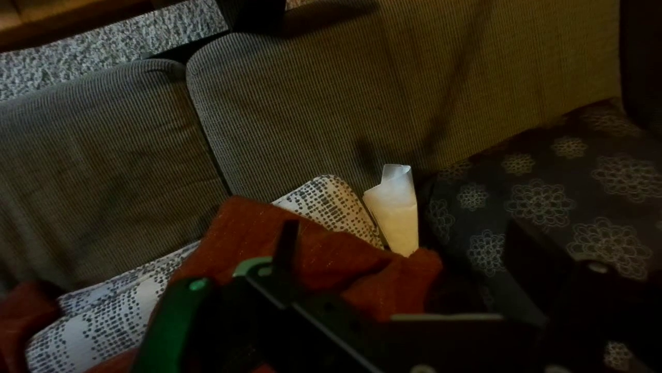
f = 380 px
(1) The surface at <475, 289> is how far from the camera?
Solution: Its depth is about 0.635 m.
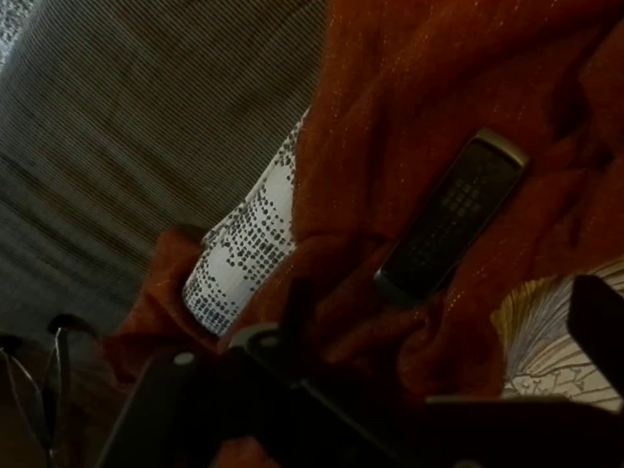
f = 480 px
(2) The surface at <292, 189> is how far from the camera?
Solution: Its depth is about 0.445 m.
